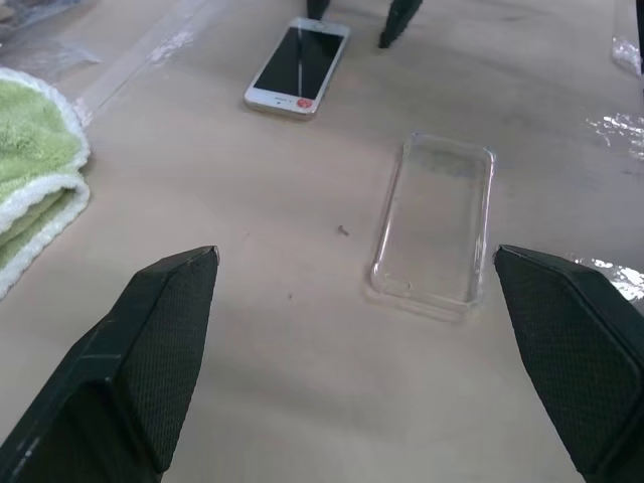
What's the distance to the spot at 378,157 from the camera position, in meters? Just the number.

0.257

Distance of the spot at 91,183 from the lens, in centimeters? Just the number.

24.3

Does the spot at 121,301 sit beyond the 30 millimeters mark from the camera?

yes

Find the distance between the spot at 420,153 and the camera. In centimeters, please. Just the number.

25.8

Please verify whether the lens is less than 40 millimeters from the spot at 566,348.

no

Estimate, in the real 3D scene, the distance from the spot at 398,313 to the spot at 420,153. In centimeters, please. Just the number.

11.3

